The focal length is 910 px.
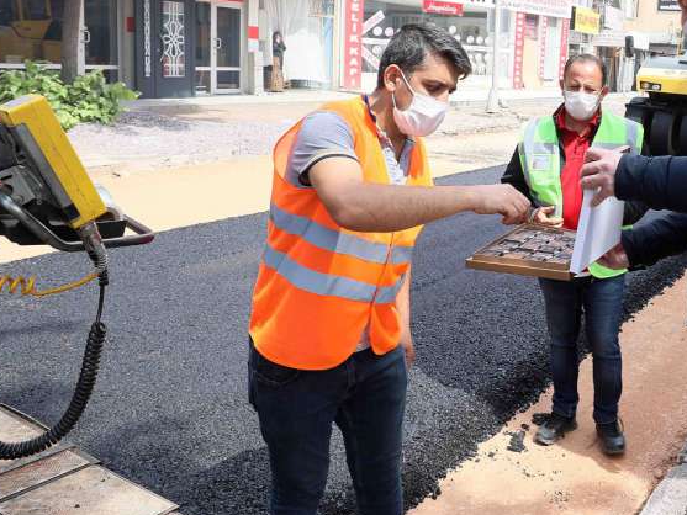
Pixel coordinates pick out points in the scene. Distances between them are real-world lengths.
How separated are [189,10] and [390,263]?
21.2m

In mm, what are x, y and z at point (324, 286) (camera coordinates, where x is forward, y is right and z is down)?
(2439, -48, 77)

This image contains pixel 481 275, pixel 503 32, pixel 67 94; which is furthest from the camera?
pixel 503 32

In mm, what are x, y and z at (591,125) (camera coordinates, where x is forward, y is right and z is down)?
(4149, 1149, -615)

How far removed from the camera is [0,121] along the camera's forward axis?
7.22 ft

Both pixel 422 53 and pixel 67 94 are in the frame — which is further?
pixel 67 94

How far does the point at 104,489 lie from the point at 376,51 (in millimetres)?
26496

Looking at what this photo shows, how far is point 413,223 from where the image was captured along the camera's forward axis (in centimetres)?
222

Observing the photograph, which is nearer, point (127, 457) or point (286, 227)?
point (286, 227)

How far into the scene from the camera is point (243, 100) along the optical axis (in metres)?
23.1

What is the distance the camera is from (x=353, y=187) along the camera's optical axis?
2.19 m

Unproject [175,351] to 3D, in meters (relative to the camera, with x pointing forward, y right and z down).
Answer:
(5.39, -0.97, 0.55)

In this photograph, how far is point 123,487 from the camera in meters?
3.11

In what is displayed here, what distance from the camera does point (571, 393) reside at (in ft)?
14.4

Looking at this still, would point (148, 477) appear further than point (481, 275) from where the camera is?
No

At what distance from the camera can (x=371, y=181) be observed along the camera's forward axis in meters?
2.34

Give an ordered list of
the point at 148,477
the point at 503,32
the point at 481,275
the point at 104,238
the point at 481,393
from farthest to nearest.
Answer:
1. the point at 503,32
2. the point at 481,275
3. the point at 481,393
4. the point at 148,477
5. the point at 104,238

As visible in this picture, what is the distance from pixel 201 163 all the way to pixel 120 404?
9256 millimetres

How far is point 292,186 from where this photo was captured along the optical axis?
241cm

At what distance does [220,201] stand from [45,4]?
11.2 metres

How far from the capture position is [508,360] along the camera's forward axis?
5524mm

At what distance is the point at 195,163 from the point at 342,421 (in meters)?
11.1

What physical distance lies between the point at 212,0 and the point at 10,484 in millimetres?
21811
